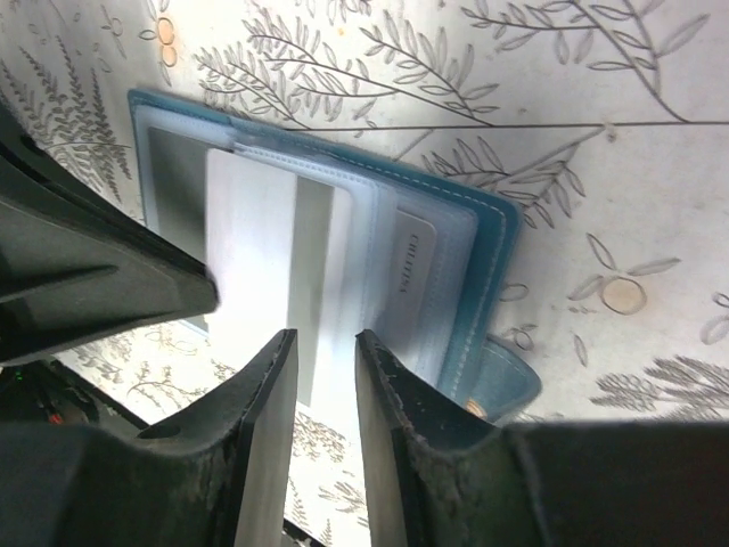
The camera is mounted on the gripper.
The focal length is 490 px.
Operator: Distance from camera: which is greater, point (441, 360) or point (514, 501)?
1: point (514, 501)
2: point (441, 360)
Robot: 2: point (441, 360)
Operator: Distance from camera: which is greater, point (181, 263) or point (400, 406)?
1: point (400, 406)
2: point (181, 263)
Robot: 2: point (181, 263)
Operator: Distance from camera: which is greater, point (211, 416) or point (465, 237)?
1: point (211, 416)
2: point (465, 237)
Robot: 2: point (465, 237)
